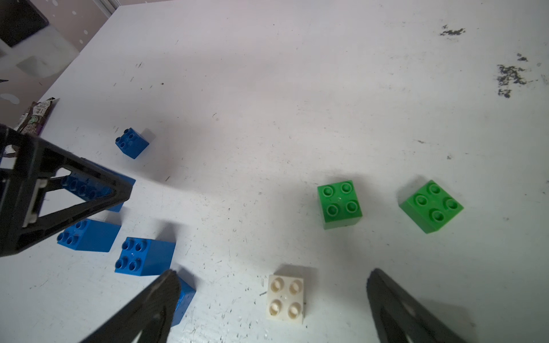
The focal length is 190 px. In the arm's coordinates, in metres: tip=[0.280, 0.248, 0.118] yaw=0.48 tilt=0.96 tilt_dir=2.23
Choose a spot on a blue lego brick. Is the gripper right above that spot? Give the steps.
Blue lego brick: at (145, 255)
Going straight down, the gripper lands at: (297, 277)
Error right in the picture ~ -0.144 m
Error up in the picture ~ 0.016 m
Picture right, in the arm's axes = (cos(yaw), sin(yaw)) = (cos(0.48), sin(0.48)) = (0.887, 0.462)
Picture up, in the arm's axes = (-sin(yaw), cos(yaw)) = (-0.462, 0.887)
Move = error right * picture right + error up * picture up = -0.144 * (0.887, 0.462) + 0.016 * (-0.462, 0.887) = (-0.135, -0.052) m
New position = tip + move = (0.280, 0.248) + (-0.135, -0.052) = (0.145, 0.196) m
Length of the move = sqrt((-0.135)**2 + (-0.052)**2) = 0.145 m
Lined up (within 0.02 m)? 0.145 >= 0.02, so no
